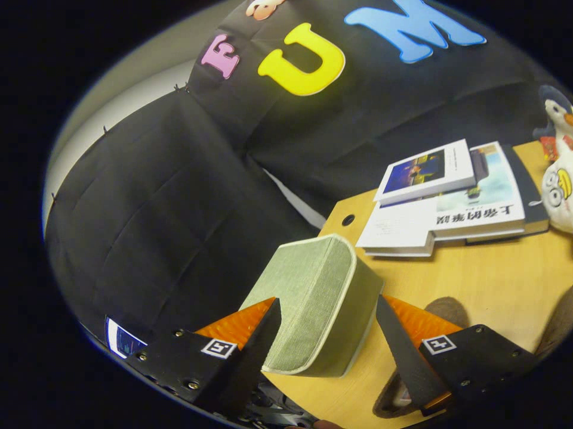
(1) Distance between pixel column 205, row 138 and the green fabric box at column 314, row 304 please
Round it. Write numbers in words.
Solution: One hundred twelve centimetres.
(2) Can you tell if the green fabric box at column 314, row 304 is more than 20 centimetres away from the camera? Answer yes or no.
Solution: Yes.
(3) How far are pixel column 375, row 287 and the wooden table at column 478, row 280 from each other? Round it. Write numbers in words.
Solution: Nineteen centimetres.
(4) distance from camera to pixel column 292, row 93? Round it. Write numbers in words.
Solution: Sixty-two centimetres.
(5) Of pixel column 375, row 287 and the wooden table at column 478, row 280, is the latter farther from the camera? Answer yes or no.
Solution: No.
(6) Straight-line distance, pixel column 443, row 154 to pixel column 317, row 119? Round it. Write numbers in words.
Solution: Forty-nine centimetres.
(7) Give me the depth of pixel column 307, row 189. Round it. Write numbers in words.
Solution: Ninety-nine centimetres.
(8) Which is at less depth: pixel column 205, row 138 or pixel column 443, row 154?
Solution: Pixel column 443, row 154.
